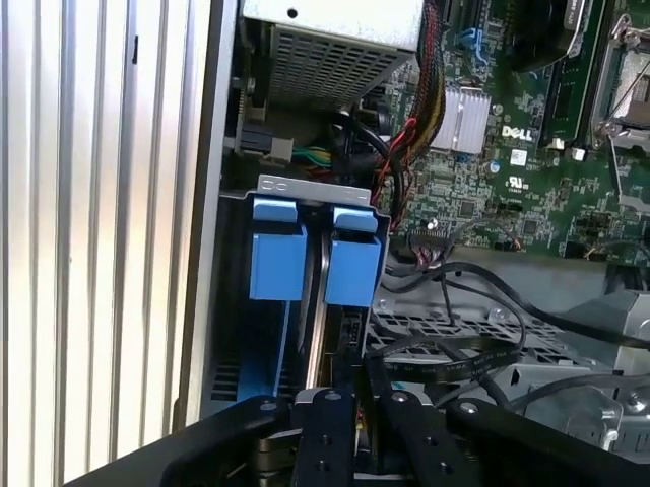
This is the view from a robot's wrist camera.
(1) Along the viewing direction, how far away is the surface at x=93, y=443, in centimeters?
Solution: 31.0 cm
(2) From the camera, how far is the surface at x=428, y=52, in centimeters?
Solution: 21.8 cm
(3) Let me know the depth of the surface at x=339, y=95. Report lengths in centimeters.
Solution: 22.2 cm
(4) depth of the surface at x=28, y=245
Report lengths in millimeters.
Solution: 282 mm
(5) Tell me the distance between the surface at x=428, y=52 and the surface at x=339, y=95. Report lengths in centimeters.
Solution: 5.3 cm
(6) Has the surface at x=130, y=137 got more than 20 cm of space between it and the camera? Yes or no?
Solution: yes
